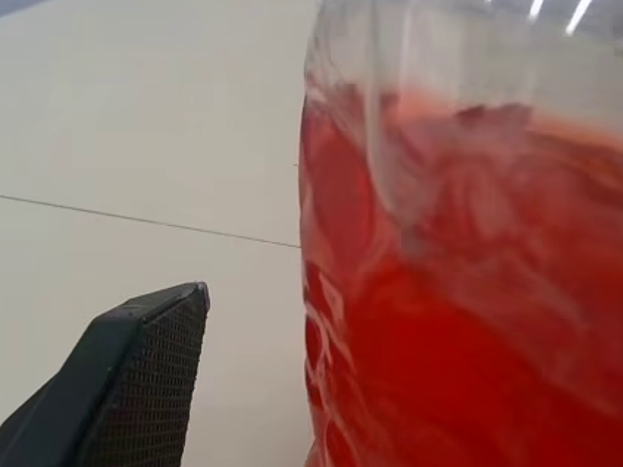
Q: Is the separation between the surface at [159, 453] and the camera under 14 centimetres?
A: yes
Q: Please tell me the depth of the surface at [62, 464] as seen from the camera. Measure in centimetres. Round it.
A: The camera is 6 centimetres from the surface at [62, 464].
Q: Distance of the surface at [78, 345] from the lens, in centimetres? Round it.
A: Maybe 7 centimetres.
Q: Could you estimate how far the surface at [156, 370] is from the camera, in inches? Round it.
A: 3 inches or so.
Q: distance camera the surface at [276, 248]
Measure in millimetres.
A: I'd estimate 226 millimetres.
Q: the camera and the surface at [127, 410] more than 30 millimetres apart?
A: yes
